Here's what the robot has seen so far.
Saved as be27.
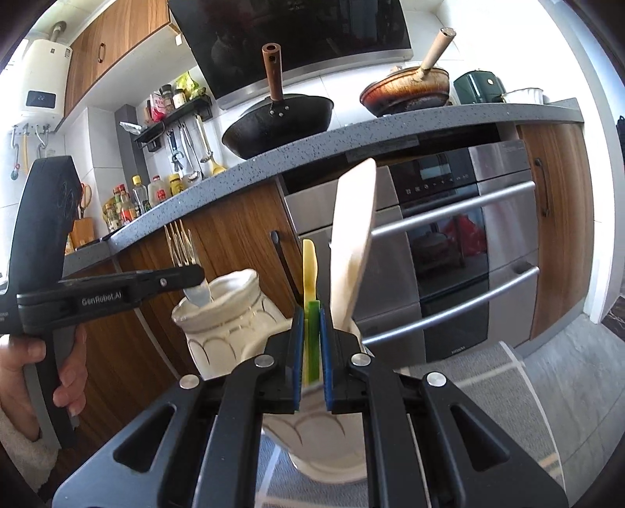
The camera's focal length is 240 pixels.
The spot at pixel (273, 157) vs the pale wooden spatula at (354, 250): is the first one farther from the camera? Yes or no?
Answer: yes
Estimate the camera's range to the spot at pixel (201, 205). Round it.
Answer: about 41 centimetres
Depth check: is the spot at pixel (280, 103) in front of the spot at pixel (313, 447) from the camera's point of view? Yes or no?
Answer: no
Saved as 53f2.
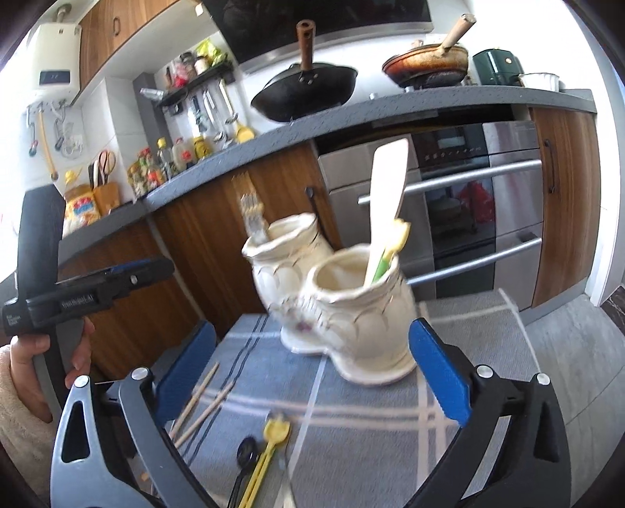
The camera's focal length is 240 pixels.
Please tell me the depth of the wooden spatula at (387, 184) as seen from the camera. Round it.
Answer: about 20 centimetres
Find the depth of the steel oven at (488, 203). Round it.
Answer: about 45 centimetres
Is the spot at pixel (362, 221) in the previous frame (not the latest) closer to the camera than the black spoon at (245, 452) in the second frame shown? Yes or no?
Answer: yes
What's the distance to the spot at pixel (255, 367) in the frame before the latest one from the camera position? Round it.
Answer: about 8 centimetres
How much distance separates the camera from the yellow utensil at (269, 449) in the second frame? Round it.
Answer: about 17 centimetres
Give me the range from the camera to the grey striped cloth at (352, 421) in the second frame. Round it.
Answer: about 18 centimetres
